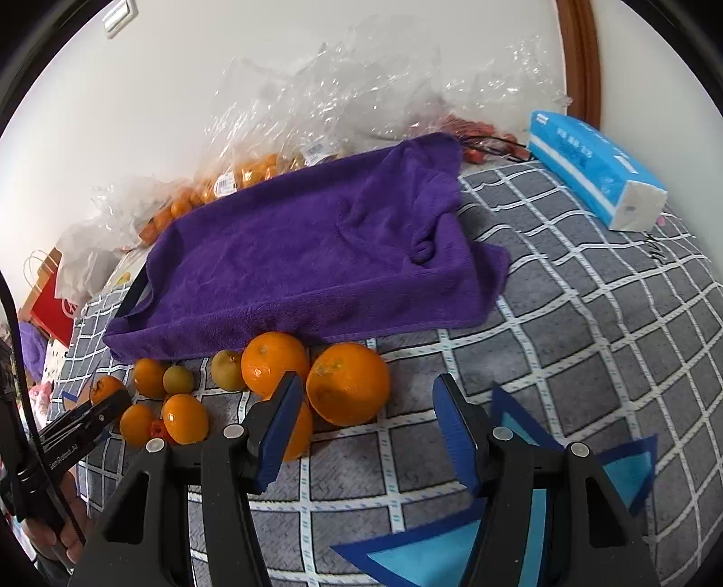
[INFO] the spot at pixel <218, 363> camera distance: 6.0in
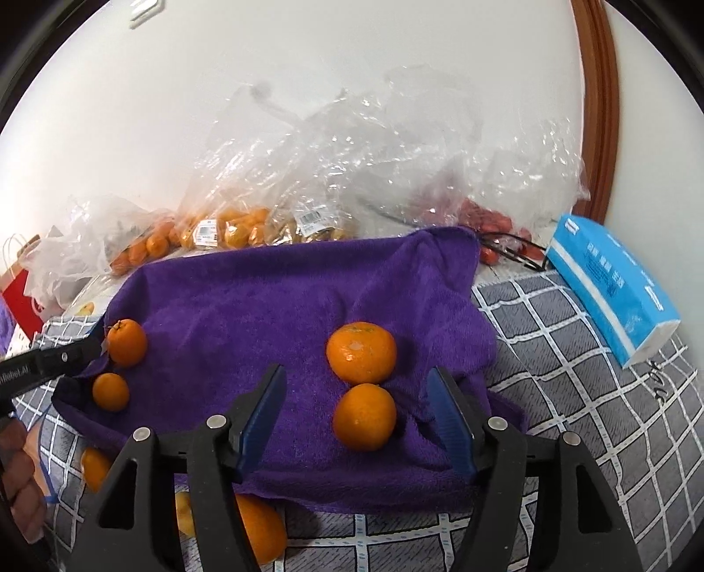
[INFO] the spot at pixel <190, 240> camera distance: 13.6in
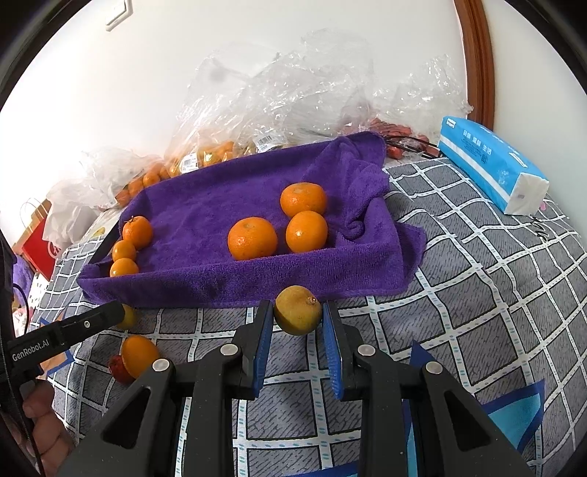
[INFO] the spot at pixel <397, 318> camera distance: 5.0in
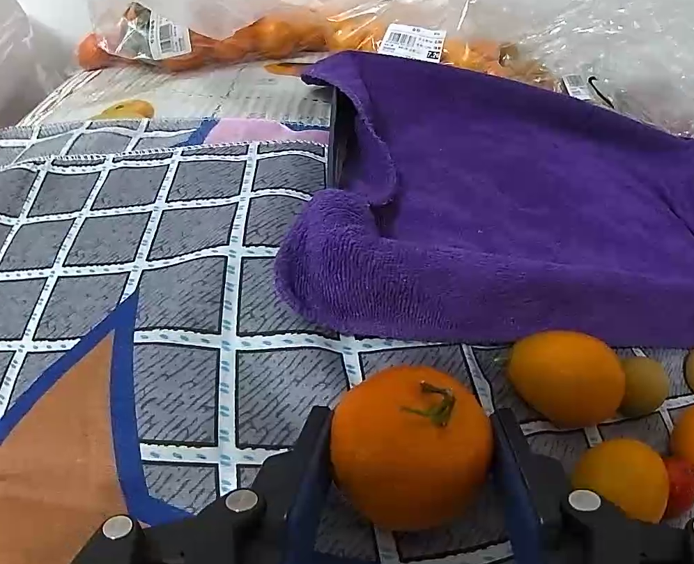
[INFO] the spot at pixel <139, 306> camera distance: 5.6in
